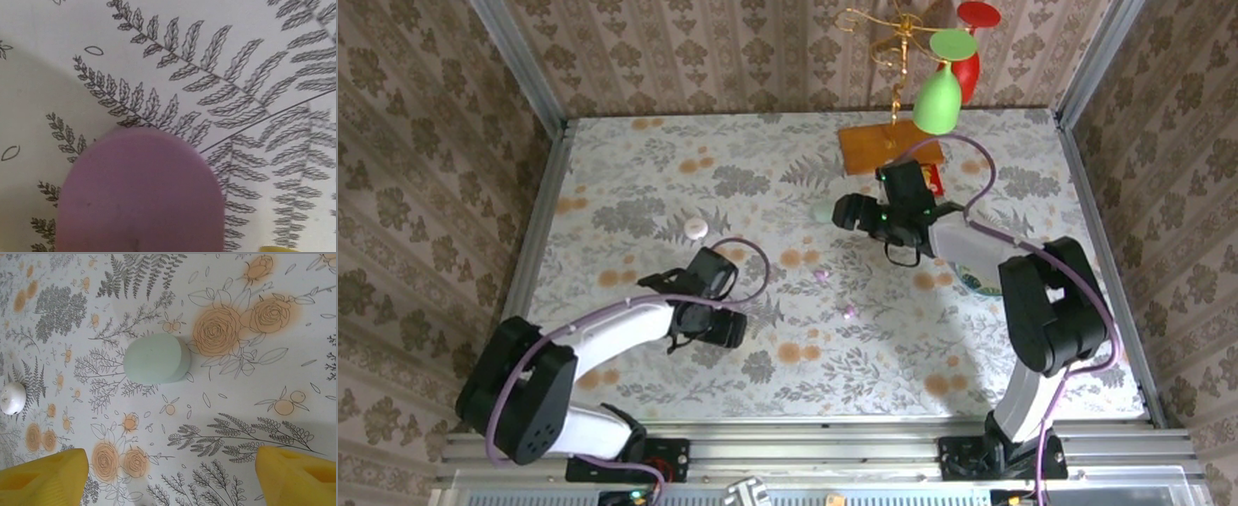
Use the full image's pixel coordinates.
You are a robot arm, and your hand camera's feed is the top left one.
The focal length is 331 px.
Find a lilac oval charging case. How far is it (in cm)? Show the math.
Location: (139, 243)
Edge pixels: (56, 237), (223, 237)
Size in the image = 223 − 56 = 167 px
Actual size ≈ 4.0 cm
Depth = focal length × actual size ÷ size in the image = 331 × 4.0 ÷ 167 = 7.9 cm
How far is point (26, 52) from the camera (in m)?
0.094
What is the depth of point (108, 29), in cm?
9.3
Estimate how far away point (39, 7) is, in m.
0.092
